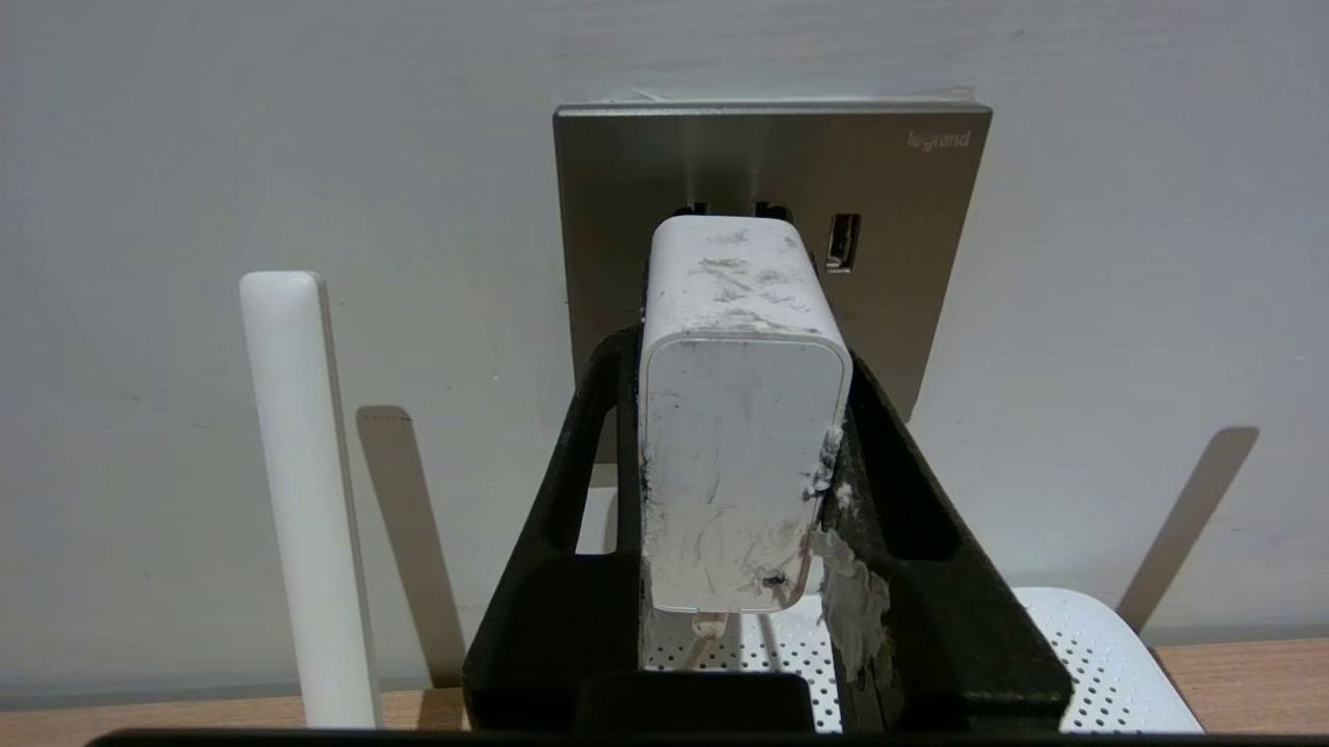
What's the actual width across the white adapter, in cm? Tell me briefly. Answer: 3.1 centimetres, roughly.
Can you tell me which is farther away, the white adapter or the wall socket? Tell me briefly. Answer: Farther: the wall socket
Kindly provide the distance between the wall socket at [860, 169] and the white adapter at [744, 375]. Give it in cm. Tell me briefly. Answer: 6.8 centimetres
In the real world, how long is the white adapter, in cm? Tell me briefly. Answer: close to 7.2 centimetres
